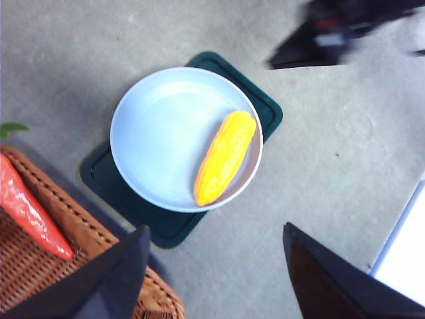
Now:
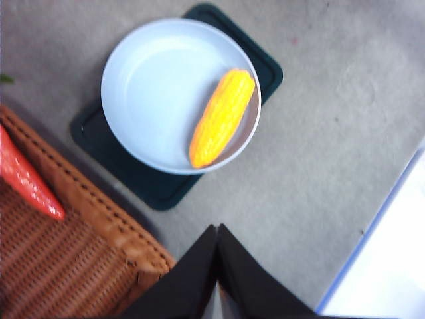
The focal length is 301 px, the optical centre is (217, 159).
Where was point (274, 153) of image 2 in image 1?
[277, 189]
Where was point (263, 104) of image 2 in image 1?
[265, 142]
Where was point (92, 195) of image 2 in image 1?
[100, 235]
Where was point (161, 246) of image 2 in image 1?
[166, 286]
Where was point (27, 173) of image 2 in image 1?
[38, 214]
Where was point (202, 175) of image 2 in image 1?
[207, 212]
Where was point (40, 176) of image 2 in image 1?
[50, 217]
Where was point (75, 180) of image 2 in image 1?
[84, 221]
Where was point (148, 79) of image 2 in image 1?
[154, 121]
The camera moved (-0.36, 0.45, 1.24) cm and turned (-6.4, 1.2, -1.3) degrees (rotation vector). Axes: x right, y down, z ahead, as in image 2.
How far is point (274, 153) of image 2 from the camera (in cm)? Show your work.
In image 1: (277, 189)
Lens distortion: small
With the camera's turn undone = (277, 189) rotated by (6.4, -1.2, 1.3) degrees = (270, 156)
Parallax in x = 270 − 274 = -4 px, too small to triangulate
Estimated depth ≈ 42.8 cm
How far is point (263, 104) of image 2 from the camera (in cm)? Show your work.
In image 1: (265, 142)
Lens distortion: small
With the camera's turn undone = (265, 142) rotated by (6.4, -1.2, 1.3) degrees = (260, 109)
Parallax in y = 109 − 104 = 5 px, too small to triangulate
Estimated depth ≈ 43.9 cm
